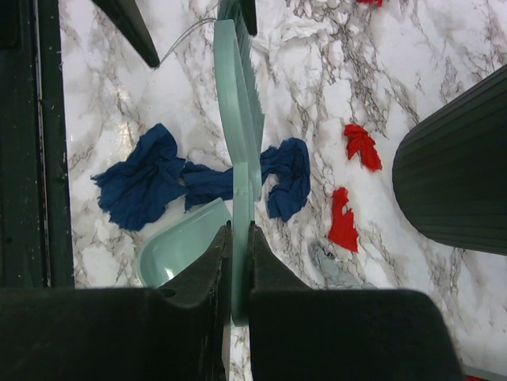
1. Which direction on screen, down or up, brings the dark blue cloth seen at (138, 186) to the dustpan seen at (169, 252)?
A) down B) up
A
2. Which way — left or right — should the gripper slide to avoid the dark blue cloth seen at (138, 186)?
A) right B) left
A
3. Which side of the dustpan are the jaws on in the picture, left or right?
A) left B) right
B
